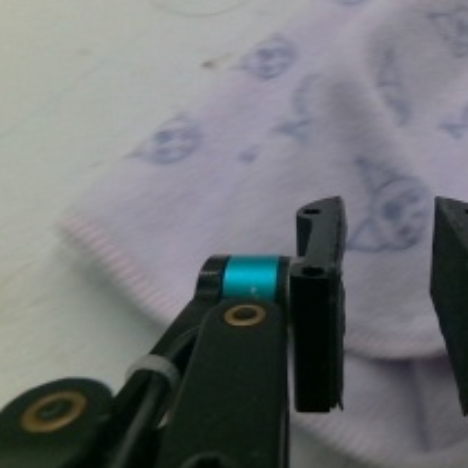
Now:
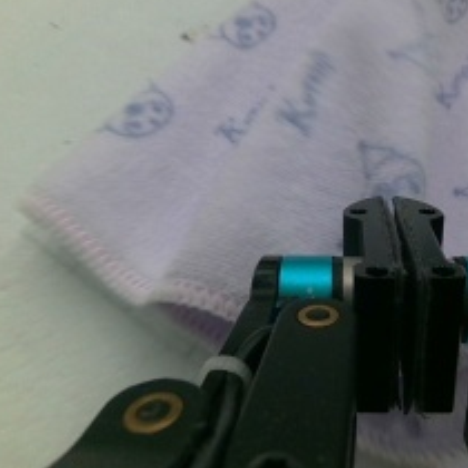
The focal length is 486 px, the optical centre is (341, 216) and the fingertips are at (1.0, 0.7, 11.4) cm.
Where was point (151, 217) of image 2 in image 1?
[179, 239]
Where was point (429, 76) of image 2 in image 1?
[438, 108]
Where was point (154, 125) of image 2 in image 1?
[183, 152]
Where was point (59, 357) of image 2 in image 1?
[89, 370]
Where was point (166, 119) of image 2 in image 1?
[193, 146]
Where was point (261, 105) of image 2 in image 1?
[282, 134]
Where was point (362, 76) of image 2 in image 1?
[368, 107]
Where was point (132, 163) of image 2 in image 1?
[162, 188]
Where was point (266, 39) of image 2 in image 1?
[287, 70]
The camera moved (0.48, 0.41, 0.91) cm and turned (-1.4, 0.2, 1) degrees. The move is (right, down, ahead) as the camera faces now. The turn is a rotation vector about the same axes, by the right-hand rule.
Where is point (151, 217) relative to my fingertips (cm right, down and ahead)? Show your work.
In image 1: (179, 239)
Lens distortion: small
Corrected for the turn = (179, 239) rotated by (1.4, -0.2, -1) degrees = (178, 230)
Shift in x = 178 - 151 = 27 px
Pixels from centre = 178 - 341 = -163 px
Depth = (focal length * move right - pixels from centre * move ahead) / shift = (486 * 0.48 - (-163) * 0.91) / 27 = (233.28 - (-148.33)) / 27 = 381.61 / 27 = 14.1 cm
Right of the camera = (x - centre x) * depth / focal length = (151 - 341) * 14.1 / 486 = -5.5 cm
Down from the camera = (y - centre y) * depth / focal length = (217 - 216) * 14.1 / 486 = 0.0 cm
Offset = (right, down, depth) - fingertips = (-5.5, 0.0, 14.1) - (1.0, 0.7, 11.4) = (-6.5, -0.7, 2.7) cm
Between the fingers? no
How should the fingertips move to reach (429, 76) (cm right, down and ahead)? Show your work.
In image 1: (438, 108)
Lens distortion: small
Corrected for the turn = (438, 108) rotated by (1.4, -0.2, -1) degrees = (435, 94)
Shift in y = 94 - 76 = 18 px
Pixels from centre = 94 - 216 = -122 px
Depth = (focal length * move down - pixels from centre * move ahead) / shift = (486 * 0.41 - (-122) * 0.91) / 18 = (199.26 - (-111.02)) / 18 = 310.28 / 18 = 17.2 cm
Right of the camera = (x - centre x) * depth / focal length = (429 - 341) * 17.2 / 486 = 3.1 cm
Down from the camera = (y - centre y) * depth / focal length = (76 - 216) * 17.2 / 486 = -5.0 cm
Offset = (right, down, depth) - fingertips = (3.1, -5.0, 17.2) - (1.0, 0.7, 11.4) = (2.1, -5.7, 5.8) cm
Between the fingers? no
